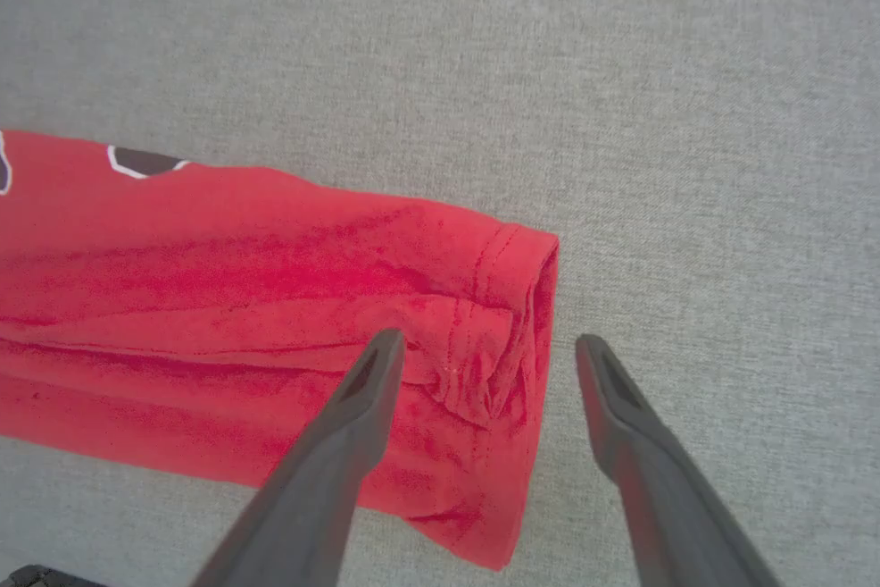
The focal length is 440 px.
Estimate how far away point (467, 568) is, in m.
0.15
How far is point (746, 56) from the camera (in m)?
0.16
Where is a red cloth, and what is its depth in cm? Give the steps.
Location: (145, 314)
Opposite edges: (180, 473), (243, 168)
Size in pixels = sqrt((243 - 180)^2 + (473 - 168)^2) = 311 px
Real size: about 11.6 cm
Depth = focal length * real size / size in pixels = 440 * 11.6 / 311 = 16.4 cm
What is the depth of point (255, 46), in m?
0.18
